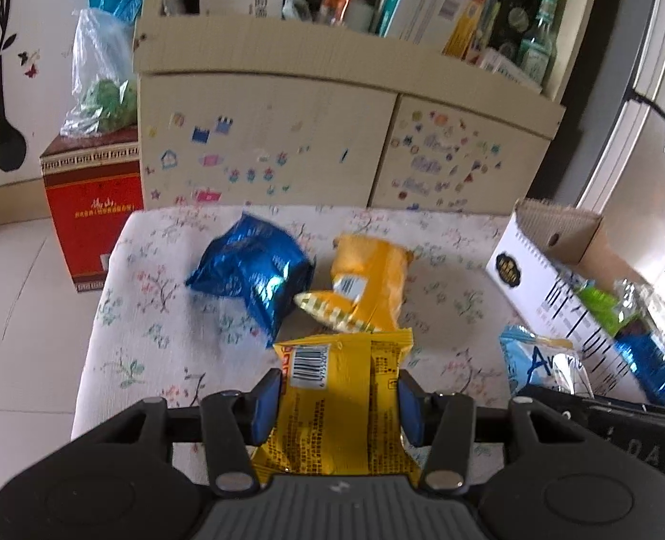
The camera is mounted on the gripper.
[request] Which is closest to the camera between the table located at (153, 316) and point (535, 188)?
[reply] the table located at (153, 316)
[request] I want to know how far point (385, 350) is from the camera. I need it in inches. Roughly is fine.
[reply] ~6 inches
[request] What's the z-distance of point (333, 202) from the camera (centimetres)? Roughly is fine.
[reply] ~42 centimetres
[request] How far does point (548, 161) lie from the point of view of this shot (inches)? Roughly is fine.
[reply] ~20 inches
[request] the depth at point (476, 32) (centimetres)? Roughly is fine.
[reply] ~37 centimetres
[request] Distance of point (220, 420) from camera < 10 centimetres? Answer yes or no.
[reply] yes
